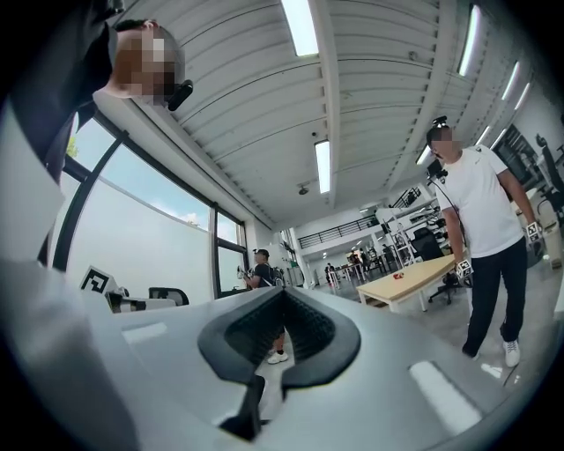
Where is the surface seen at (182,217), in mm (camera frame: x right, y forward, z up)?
(-1343, 1470, 64)

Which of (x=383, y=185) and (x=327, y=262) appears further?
(x=327, y=262)

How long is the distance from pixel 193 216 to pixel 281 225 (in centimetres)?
254.6

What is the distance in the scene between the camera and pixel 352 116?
4.829 ft

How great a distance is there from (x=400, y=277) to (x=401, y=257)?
7.354 feet

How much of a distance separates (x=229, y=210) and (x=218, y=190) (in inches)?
22.63

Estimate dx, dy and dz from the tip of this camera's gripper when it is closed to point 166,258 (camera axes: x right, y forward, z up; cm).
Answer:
(-125.1, 97.8, -32.9)

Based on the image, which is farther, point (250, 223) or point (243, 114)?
point (250, 223)

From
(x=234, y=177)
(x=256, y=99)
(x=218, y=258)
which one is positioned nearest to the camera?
(x=256, y=99)

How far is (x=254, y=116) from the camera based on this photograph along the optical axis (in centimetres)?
131.5

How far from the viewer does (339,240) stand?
13.186 feet

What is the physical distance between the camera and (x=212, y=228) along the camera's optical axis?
1904 mm

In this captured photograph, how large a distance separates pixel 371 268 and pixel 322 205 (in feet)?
9.50

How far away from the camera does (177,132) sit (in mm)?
1067

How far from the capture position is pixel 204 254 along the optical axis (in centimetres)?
165.0

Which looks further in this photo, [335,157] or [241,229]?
[241,229]

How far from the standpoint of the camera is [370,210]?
4064 mm

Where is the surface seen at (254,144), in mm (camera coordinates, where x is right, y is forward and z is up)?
(-444, 1656, 1079)

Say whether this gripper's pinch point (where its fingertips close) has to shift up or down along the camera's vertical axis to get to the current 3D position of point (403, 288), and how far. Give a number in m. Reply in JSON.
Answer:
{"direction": "down", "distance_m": 0.481}

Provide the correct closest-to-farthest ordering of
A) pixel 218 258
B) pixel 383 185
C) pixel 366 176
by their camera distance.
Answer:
pixel 218 258 < pixel 366 176 < pixel 383 185

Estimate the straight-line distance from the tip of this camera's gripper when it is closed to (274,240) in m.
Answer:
3.86

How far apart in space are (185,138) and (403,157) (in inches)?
155.28

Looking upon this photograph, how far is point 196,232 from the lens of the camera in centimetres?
163.2

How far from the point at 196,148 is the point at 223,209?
118.4cm

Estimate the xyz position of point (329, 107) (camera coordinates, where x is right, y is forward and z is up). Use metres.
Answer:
(0.518, 1.271, 1.396)

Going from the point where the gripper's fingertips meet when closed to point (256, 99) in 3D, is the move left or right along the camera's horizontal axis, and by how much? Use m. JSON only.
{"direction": "left", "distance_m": 0.329}

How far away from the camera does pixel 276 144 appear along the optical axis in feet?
5.72
